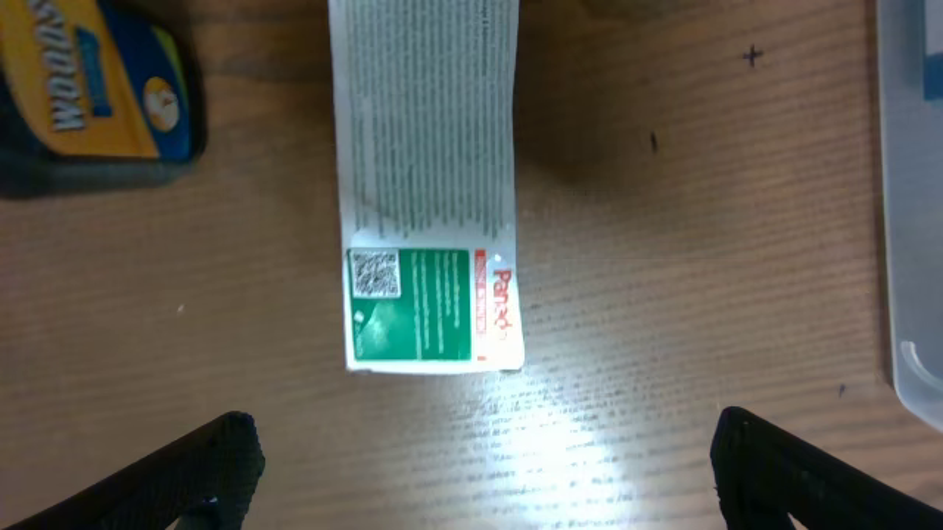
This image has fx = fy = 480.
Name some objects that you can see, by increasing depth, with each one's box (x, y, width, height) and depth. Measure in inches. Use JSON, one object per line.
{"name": "black and yellow bottle", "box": [0, 0, 205, 197], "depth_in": 4.2}
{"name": "clear plastic container", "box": [878, 0, 65, 431], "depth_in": 5.8}

